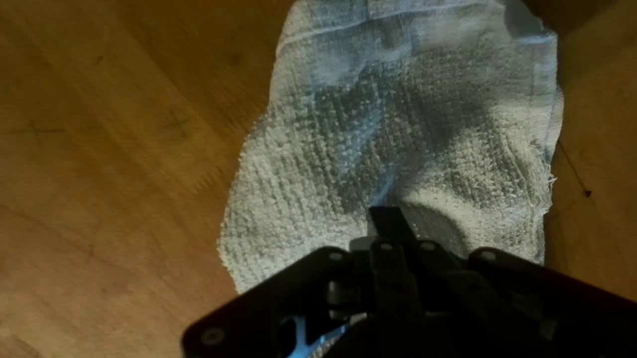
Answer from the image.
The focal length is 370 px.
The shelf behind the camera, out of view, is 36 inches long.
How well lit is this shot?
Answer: Dim and uneven, with dark shadows.
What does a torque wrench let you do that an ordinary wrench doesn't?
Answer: It lets you tighten a fastener to a specific, measured torque.
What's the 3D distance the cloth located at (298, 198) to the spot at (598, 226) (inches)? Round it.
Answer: 8 inches
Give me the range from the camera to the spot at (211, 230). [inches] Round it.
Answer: 8 inches
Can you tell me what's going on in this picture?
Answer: A dark gripper reaches in from the bottom edge over a pale, textured cloth lying on a brown wooden surface.
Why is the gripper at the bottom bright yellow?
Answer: It isn't yellow; the gripper is black.
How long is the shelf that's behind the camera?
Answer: 36 inches
